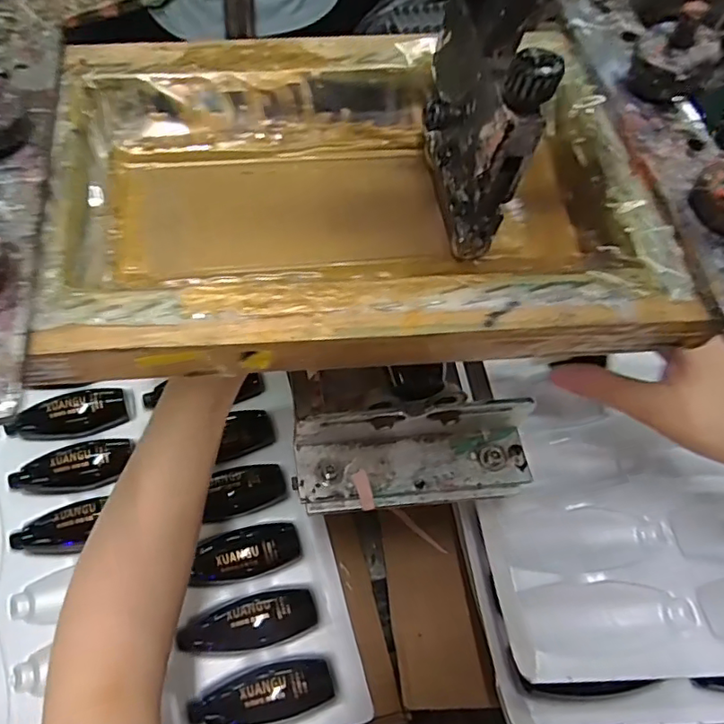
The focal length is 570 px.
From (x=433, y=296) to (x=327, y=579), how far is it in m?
0.294

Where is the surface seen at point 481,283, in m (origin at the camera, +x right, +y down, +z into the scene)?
(0.040, -0.027, 0.214)

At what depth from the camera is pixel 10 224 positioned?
193 millimetres

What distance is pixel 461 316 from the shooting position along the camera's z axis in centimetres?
20.5

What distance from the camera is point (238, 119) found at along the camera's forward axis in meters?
0.264

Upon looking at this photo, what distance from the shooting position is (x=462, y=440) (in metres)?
0.363

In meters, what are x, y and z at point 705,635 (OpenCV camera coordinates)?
(0.211, 0.173, 0.374)

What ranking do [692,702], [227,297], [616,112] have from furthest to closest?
[692,702], [616,112], [227,297]

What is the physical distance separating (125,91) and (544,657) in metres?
0.387

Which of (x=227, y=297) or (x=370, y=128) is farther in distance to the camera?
(x=370, y=128)

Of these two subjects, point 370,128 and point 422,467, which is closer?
point 370,128

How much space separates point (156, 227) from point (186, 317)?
67 millimetres

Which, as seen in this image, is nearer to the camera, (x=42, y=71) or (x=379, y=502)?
(x=42, y=71)

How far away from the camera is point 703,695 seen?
15.32 inches

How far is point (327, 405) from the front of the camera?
0.368m

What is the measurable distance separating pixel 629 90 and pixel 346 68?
0.120m

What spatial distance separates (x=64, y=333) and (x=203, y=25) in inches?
45.38

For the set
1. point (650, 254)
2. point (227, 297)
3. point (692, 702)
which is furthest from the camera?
point (692, 702)

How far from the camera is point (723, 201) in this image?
0.721 feet

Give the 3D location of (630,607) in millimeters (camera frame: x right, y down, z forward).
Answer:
(172, 163, 387)

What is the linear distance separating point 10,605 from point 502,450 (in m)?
0.374

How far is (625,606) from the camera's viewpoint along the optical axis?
38.7cm

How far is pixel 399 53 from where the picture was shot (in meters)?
0.277
